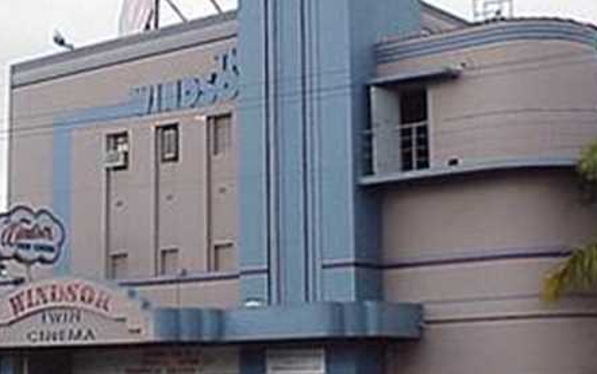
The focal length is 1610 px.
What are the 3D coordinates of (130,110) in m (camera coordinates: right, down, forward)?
(-4.68, -2.14, 44.50)

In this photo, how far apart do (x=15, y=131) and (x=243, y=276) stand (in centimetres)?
1131

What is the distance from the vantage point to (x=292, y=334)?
3665cm

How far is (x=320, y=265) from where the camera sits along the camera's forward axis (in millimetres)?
38379

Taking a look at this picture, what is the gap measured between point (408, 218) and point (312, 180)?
8.19 feet

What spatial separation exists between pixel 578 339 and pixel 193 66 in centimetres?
1287

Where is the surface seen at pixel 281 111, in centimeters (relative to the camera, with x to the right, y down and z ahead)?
(-42, -186, 3960)

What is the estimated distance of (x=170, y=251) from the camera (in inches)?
1722

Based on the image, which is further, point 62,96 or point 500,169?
point 62,96

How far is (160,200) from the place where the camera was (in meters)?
44.0

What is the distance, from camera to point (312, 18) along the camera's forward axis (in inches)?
1544

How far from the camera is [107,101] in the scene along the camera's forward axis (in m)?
45.2

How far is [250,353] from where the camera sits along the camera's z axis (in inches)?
1536

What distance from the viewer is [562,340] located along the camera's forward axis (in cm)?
3668

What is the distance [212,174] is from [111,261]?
4.70 m

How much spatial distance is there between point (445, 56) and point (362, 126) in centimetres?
258

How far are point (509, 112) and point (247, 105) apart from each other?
6.99 metres

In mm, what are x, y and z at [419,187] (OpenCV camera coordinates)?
(2843, -3, 38038)

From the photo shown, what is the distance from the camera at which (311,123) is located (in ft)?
128

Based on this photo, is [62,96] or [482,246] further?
[62,96]

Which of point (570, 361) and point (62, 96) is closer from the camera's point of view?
point (570, 361)
